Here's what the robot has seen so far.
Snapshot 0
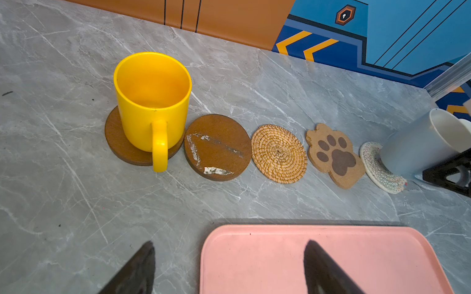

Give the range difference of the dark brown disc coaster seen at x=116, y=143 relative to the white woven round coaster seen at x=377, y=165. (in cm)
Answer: -14.3
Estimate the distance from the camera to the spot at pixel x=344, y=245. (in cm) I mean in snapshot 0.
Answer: 32.0
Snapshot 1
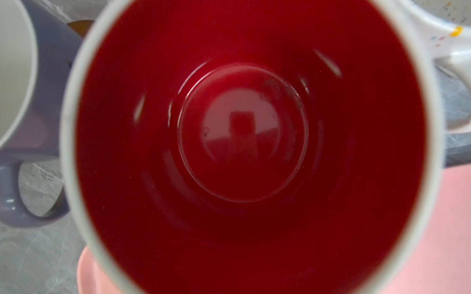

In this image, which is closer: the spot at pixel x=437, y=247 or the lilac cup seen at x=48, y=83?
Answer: lilac cup seen at x=48, y=83
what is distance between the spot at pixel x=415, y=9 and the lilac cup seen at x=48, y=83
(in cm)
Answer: 16.0
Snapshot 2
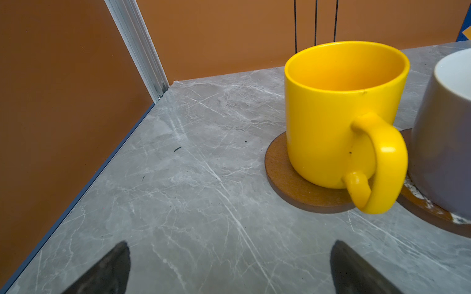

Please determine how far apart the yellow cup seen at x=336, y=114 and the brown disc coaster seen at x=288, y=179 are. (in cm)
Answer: 9.2
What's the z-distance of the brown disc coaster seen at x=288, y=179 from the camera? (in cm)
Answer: 21.2
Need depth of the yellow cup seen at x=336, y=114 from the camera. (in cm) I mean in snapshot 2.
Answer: 13.6
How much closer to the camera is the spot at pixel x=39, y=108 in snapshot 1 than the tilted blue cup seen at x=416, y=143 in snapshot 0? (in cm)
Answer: 25.2
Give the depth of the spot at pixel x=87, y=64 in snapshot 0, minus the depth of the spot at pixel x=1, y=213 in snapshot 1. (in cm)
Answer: 23.1
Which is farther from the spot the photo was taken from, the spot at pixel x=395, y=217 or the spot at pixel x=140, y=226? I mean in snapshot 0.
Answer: spot at pixel x=395, y=217
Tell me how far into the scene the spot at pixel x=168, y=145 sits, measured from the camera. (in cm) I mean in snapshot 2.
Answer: 31.7
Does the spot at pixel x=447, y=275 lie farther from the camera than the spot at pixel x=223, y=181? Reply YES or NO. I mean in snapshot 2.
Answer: NO
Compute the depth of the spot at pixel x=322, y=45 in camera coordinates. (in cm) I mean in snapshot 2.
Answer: 18.0
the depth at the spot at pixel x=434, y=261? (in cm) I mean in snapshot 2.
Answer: 15.3
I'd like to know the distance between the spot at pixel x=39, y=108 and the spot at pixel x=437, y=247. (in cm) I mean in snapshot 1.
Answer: 28.8
